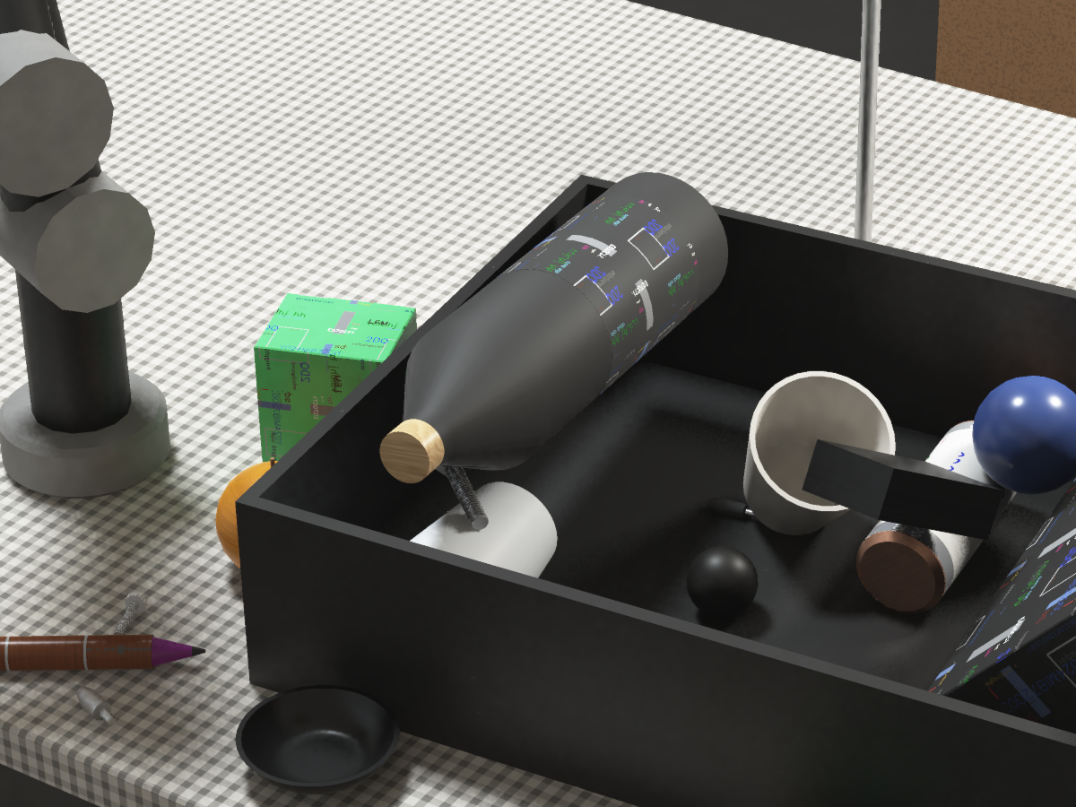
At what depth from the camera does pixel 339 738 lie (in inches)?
70.22

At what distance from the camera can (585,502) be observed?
1970 mm

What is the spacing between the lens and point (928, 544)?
6.044 ft

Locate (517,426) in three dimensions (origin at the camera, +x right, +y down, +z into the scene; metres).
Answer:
(-0.011, 0.012, 1.798)

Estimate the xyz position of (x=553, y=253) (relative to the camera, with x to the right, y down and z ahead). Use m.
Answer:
(0.009, -0.084, 1.888)

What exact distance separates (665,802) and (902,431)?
387 mm

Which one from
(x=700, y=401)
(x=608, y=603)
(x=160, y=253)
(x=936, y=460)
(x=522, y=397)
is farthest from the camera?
(x=160, y=253)

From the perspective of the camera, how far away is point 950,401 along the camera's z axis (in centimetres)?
200.6

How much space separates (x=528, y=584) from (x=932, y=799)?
9.07 inches

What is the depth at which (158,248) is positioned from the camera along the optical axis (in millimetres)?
2240

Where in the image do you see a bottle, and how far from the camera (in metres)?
(557,328), 1.828 metres

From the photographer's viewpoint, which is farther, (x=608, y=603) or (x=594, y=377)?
(x=594, y=377)

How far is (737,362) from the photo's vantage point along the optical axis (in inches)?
81.41

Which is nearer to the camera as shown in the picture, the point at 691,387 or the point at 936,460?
the point at 936,460

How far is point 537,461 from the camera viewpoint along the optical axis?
2008mm

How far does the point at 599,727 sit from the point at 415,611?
11.4cm

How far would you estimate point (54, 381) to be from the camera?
196.7 centimetres

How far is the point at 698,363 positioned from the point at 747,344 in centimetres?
4.0
